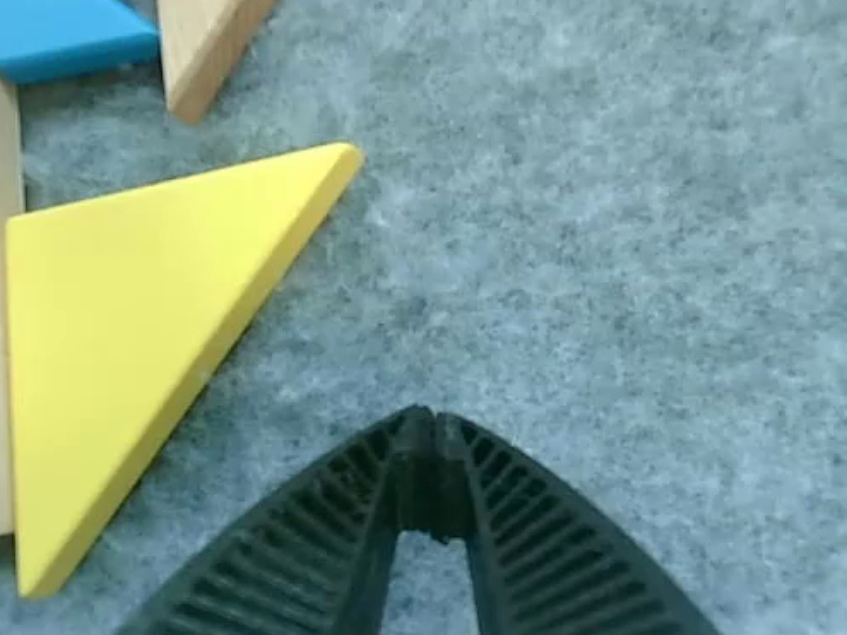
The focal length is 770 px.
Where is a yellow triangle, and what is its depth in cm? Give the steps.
Location: (132, 317)
Endpoints: (5, 240), (206, 383)
Size in the image = √((206 − 5)² + (383 − 240)²) = 247 px
Actual size ≈ 4.5 cm
Distance from the camera = focal length × actual size / size in the image = 770 × 4.5 / 247 = 14.0 cm
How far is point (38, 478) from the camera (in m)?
0.130
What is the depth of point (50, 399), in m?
0.132
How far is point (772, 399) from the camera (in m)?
0.131
